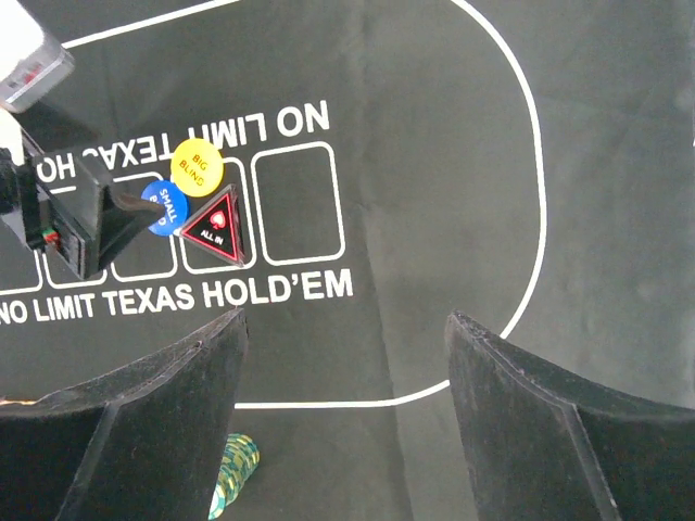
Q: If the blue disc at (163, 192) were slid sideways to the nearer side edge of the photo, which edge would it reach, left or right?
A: left
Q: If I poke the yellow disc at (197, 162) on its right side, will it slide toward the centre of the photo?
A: no
